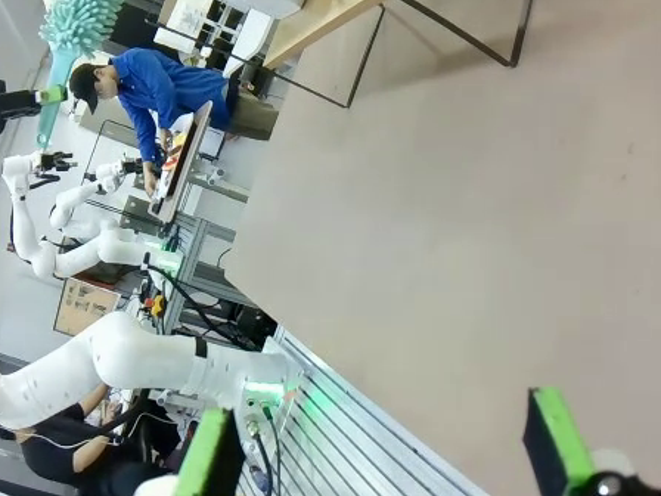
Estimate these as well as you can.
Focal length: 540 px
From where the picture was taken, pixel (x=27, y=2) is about 3.607 meters away.
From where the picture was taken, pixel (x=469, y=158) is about 0.533 meters away.
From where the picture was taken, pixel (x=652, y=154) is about 0.338 meters away.
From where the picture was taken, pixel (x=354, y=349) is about 0.614 meters away.
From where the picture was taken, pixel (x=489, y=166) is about 0.503 meters away.
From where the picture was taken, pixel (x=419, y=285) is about 0.544 meters away.
